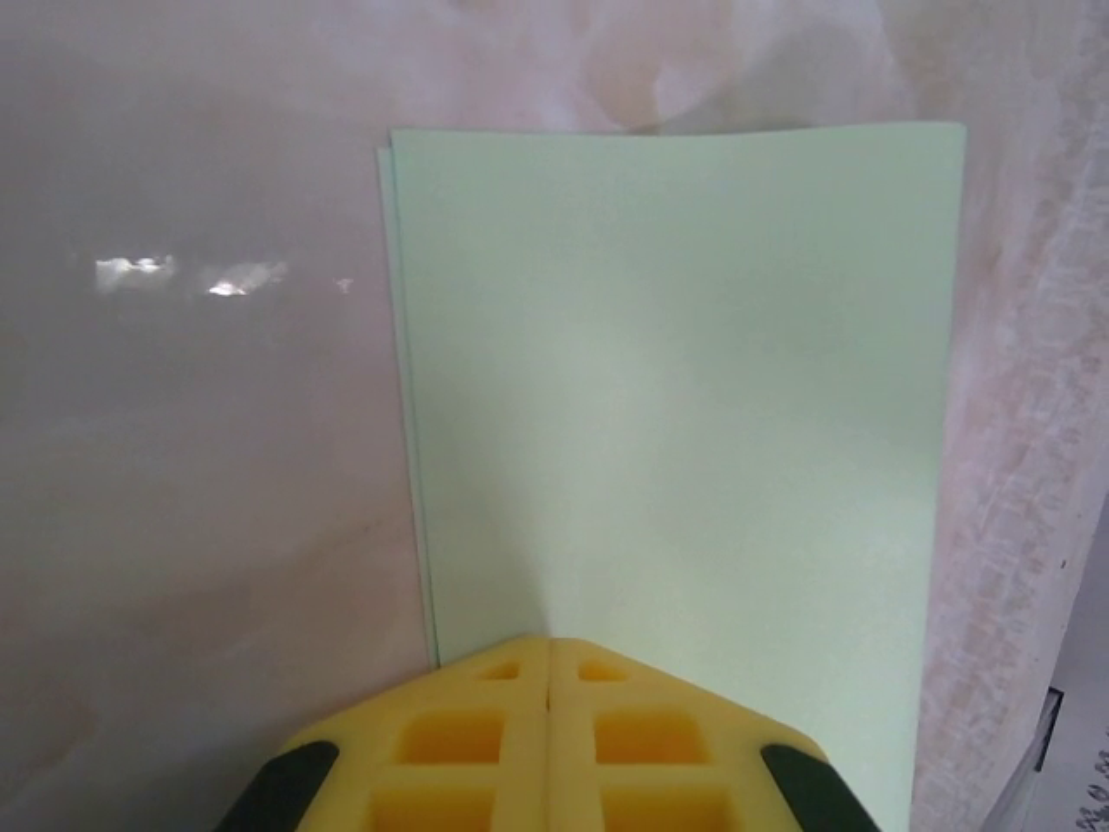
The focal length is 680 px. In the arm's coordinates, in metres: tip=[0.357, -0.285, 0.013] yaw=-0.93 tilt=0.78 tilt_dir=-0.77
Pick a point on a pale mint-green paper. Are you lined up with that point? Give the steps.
Pale mint-green paper: pixel (676, 342)
Where the gripper would land, going straight down: (543, 666)
Offset right in the image ~ 0.020 m
Offset up in the image ~ 0.044 m
Image right, in the arm's axes = (cos(yaw), sin(yaw)) = (cos(-0.93), sin(-0.93)) = (0.598, -0.802)
Image up, in the arm's axes = (-sin(yaw), cos(yaw)) = (0.802, 0.598)
Move = offset right * image right + offset up * image up = 0.020 * (0.598, -0.802) + 0.044 * (0.802, 0.598) = (0.047, 0.010) m
New position = tip + move = (0.357, -0.285) + (0.047, 0.010) = (0.404, -0.275) m
Distance to move = sqrt(0.047**2 + 0.010**2) = 0.048 m
Lined up (within 0.02 m)? 0.048 >= 0.02, so no
